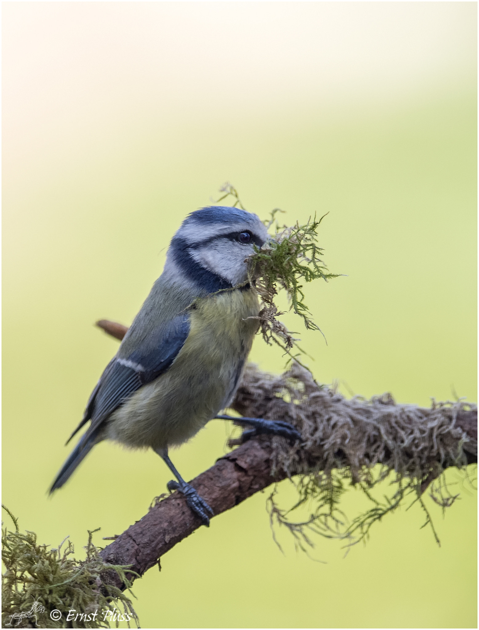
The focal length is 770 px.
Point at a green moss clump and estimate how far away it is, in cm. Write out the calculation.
Location: (284, 272)
Edge pixels: (277, 208), (295, 359)
Size in the image = sqrt((295 - 277)^2 + (359 - 208)^2) = 152 px
Real size: about 4.7 cm
Distance from the camera = focal length * real size / size in the image = 770 * 4.7 / 152 = 23.8 cm
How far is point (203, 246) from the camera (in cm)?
24.9
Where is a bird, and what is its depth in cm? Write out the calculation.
Location: (183, 349)
Edge pixels: (52, 491), (241, 211)
Size in the image = sqrt((241 - 52)^2 + (491 - 211)^2) = 338 px
Real size: about 11.1 cm
Distance from the camera = focal length * real size / size in the image = 770 * 11.1 / 338 = 25.3 cm
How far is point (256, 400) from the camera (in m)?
0.28
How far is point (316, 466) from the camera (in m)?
0.27
